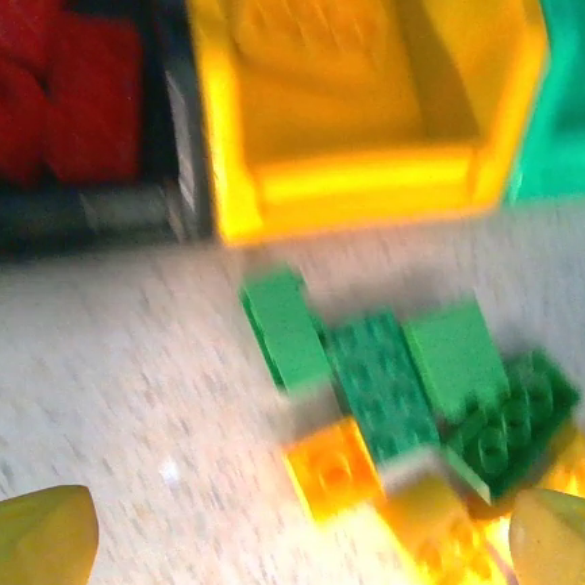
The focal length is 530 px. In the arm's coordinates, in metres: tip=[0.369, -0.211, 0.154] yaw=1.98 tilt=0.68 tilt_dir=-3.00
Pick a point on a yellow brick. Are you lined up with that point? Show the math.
Yellow brick: pixel (331, 469)
Where the gripper would land if it went straight down: (236, 459)
Offset right in the image ≈ 0.036 m
Offset up in the image ≈ -0.003 m
Image right, in the arm's axes = (cos(yaw), sin(yaw)) = (cos(1.98), sin(1.98)) = (-0.398, 0.917)
Image up, in the arm's axes = (-sin(yaw), cos(yaw)) = (-0.917, -0.398)
Move = offset right × image right + offset up × image up = 0.036 × (-0.398, 0.917) + (-0.003) × (-0.917, -0.398) = (-0.012, 0.034) m
New position = tip + move = (0.369, -0.211) + (-0.012, 0.034) = (0.357, -0.177) m
Distance to move = √((-0.012)² + 0.034²) = 0.036 m
Lined up (within 0.02 m)? 0.036 ≥ 0.02, so no
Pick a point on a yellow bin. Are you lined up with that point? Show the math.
Yellow bin: pixel (355, 114)
Where the gripper would land if it went straight down: (236, 459)
Offset right in the image ≈ 0.052 m
Offset up in the image ≈ 0.160 m
Image right, in the arm's axes = (cos(yaw), sin(yaw)) = (cos(1.98), sin(1.98)) = (-0.398, 0.917)
Image up, in the arm's axes = (-sin(yaw), cos(yaw)) = (-0.917, -0.398)
Move = offset right × image right + offset up × image up = 0.052 × (-0.398, 0.917) + 0.160 × (-0.917, -0.398) = (-0.167, -0.016) m
New position = tip + move = (0.369, -0.211) + (-0.167, -0.016) = (0.202, -0.227) m
Distance to move = √((-0.167)² + (-0.016)²) = 0.168 m
Lined up (within 0.02 m)? 0.168 ≥ 0.02, so no
